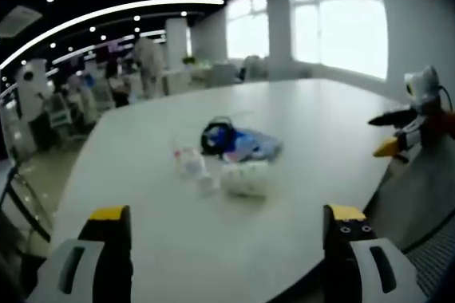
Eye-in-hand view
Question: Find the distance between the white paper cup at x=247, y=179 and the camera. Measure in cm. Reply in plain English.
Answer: Measured from the camera, the white paper cup at x=247, y=179 is 28.2 centimetres away.

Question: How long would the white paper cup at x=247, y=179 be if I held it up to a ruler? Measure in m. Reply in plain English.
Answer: The span of the white paper cup at x=247, y=179 along its longest direction is 0.085 metres.

